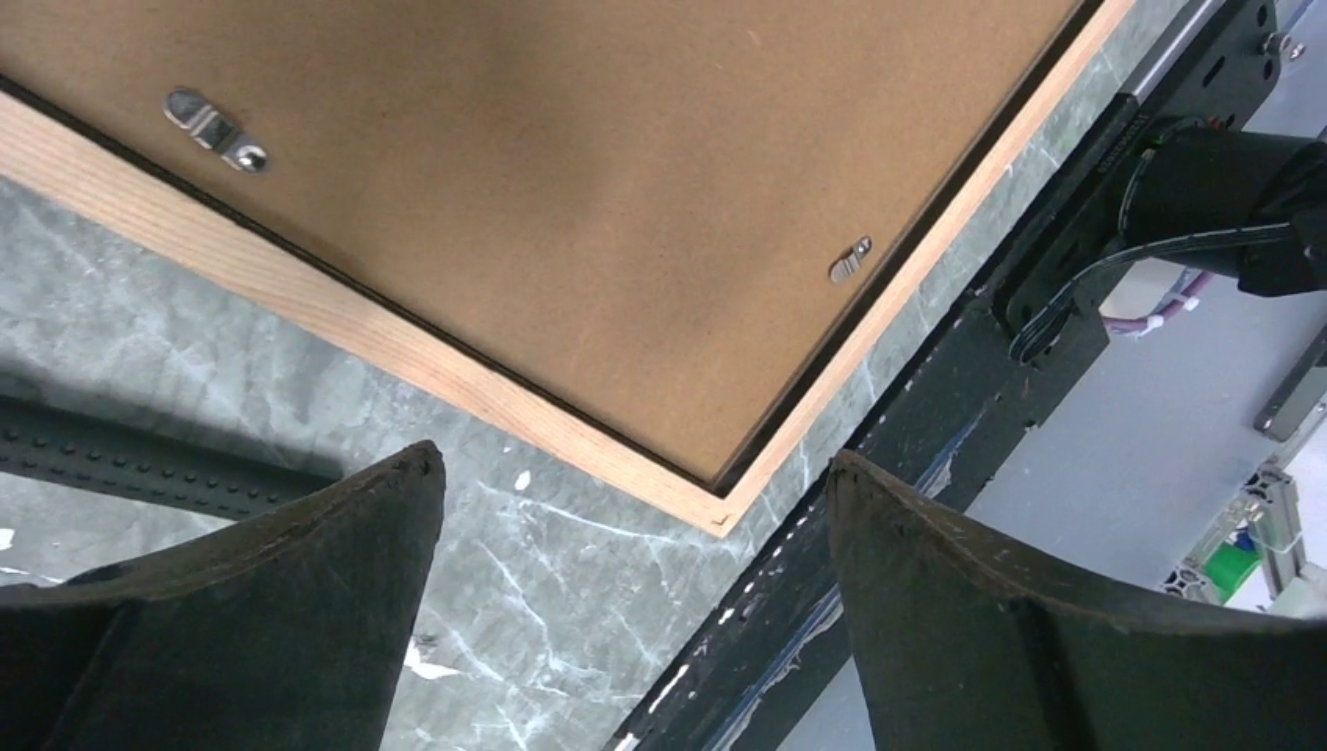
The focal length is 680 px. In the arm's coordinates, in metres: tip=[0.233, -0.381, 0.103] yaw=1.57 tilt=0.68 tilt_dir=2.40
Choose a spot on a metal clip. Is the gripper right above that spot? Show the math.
Metal clip: at (191, 110)
Where the gripper would land: (523, 347)
Gap right in the image ≈ -0.074 m
Gap up in the image ≈ 0.070 m
Image right, in the arm's axes = (cos(yaw), sin(yaw)) = (cos(1.57), sin(1.57)) = (0.001, 1.000)
Image up, in the arm's axes = (-sin(yaw), cos(yaw)) = (-1.000, 0.001)
Move = gap right × image right + gap up × image up = -0.074 × (0.001, 1.000) + 0.070 × (-1.000, 0.001) = (-0.070, -0.074) m
Target = tip + move = (0.233, -0.381) + (-0.070, -0.074) = (0.163, -0.455) m
Length of the move = √((-0.070)² + (-0.074)²) = 0.102 m
Lined up (within 0.02 m)? 0.102 ≥ 0.02, so no
